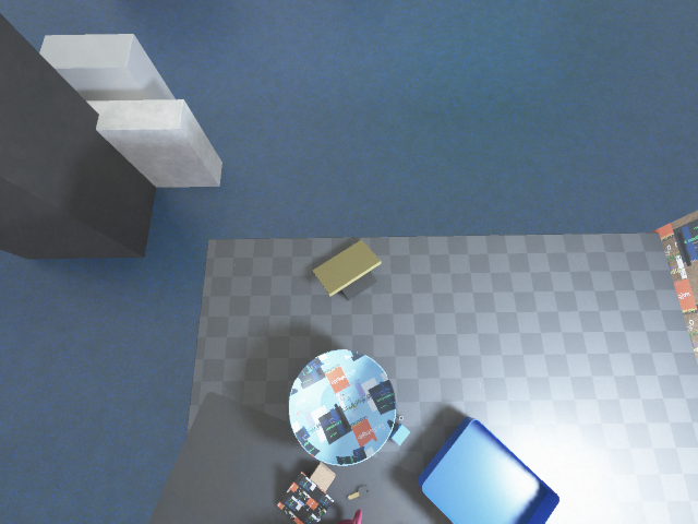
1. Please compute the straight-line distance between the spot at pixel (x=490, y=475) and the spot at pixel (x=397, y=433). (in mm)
223mm
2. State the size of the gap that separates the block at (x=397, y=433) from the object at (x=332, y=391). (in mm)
26mm
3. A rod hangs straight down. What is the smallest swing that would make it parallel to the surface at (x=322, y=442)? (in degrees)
51°
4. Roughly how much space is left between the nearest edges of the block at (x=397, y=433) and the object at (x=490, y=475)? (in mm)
77mm
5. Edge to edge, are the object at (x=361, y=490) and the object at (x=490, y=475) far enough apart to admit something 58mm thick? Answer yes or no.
yes
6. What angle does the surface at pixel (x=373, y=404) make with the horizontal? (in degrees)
29°
